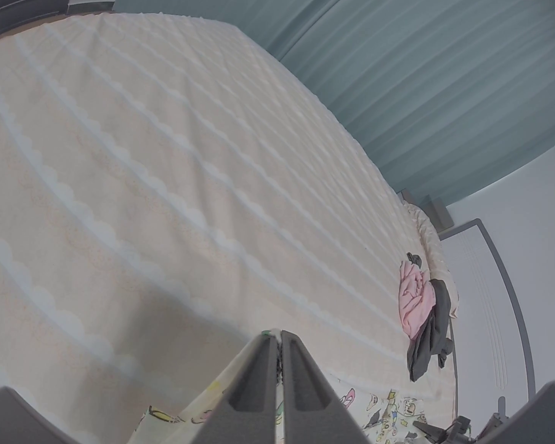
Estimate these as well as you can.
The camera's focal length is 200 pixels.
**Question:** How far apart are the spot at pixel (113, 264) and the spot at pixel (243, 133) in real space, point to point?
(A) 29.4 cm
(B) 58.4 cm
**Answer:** A

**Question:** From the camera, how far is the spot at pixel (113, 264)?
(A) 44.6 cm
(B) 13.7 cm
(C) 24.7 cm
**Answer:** B

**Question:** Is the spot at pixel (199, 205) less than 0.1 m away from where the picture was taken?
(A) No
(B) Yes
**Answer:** A

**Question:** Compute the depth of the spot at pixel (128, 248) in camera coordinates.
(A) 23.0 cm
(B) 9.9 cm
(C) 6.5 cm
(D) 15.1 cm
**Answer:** D

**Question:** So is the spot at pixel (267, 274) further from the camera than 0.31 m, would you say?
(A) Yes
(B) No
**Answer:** B

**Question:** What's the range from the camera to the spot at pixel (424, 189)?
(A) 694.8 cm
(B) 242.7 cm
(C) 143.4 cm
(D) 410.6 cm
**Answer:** C

